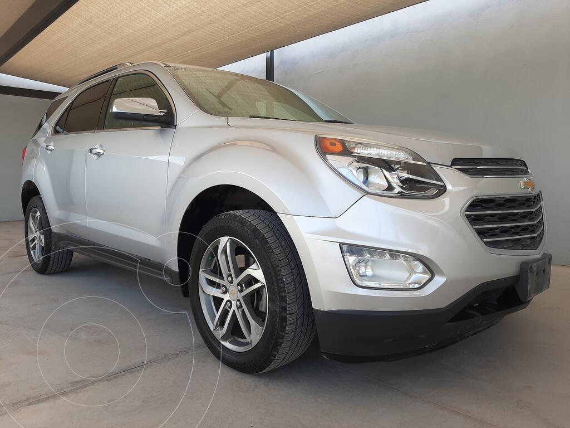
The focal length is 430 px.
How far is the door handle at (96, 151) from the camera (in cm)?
264.5
